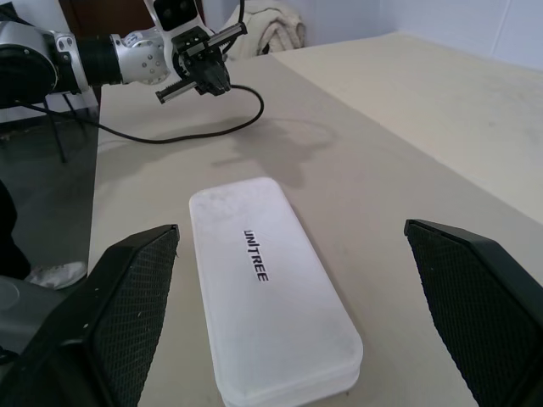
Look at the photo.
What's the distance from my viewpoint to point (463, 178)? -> 36.6 cm
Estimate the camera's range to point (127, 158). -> 44.8 cm
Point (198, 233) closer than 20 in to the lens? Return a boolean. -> true
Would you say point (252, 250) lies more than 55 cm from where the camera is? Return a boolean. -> false
